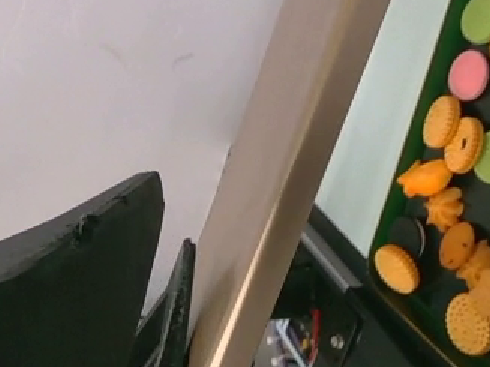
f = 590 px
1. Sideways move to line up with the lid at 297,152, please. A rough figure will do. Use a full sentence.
The lateral move that lines the hand up with the lid at 297,152 is 0.01m left.
